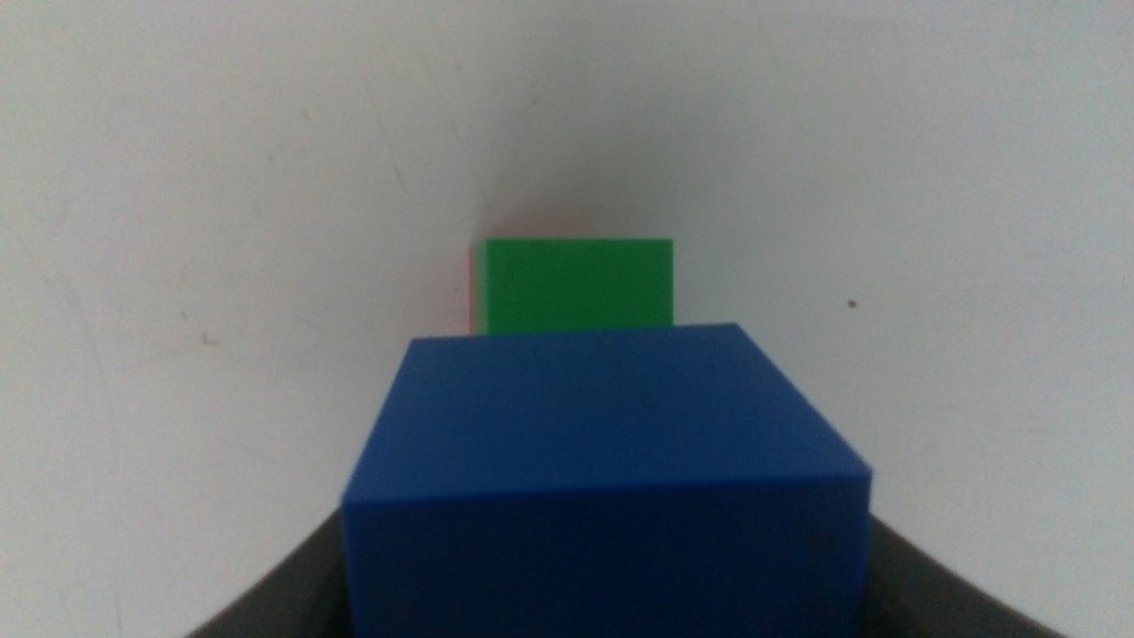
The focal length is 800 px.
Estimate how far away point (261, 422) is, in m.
0.285
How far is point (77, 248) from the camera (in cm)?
27.1
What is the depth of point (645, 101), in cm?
30.3
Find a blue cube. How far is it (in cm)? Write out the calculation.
Position in the image: (601, 479)
Edge pixels: (349, 481), (870, 481)
Size in pixels = 870 − 349 = 521 px
Physical size ≈ 6.1 cm
Depth = focal length × physical size ÷ size in pixels = 800 × 6.1 ÷ 521 = 9.4 cm
